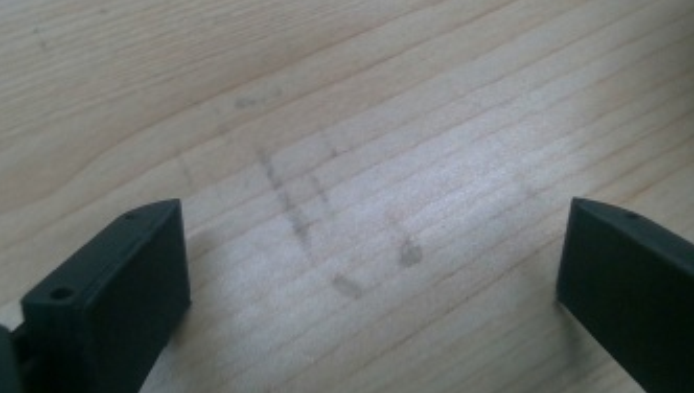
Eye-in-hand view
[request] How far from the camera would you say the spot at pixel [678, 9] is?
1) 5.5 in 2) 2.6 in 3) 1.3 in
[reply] 1) 5.5 in
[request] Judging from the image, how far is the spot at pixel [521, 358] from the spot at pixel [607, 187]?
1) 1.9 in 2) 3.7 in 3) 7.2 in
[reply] 1) 1.9 in
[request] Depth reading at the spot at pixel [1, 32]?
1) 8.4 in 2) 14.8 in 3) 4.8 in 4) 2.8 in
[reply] 3) 4.8 in
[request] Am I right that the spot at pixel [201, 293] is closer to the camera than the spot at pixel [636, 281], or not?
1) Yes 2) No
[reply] 2) No
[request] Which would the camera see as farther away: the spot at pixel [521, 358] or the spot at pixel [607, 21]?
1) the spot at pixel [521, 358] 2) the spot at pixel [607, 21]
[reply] 2) the spot at pixel [607, 21]
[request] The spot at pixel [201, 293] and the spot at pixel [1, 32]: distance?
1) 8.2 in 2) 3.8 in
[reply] 2) 3.8 in
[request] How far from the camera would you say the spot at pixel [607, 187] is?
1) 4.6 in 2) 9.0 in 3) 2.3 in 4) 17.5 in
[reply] 1) 4.6 in
